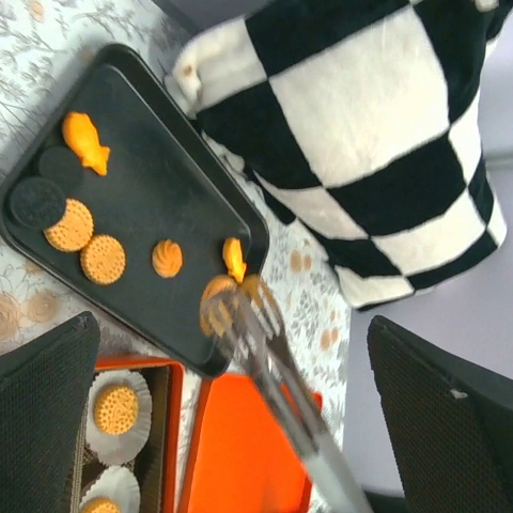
Prompt: Hooking the round cookie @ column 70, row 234 and towing it rightward across the picture would take it which way, toward the centre or away from the centre? Return JSON.
Response: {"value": "toward the centre"}

Prompt: If I crop the image to keep only what lies left of the gripper, will the round cookie still be in the crop? Return JSON.
Response: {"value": "yes"}

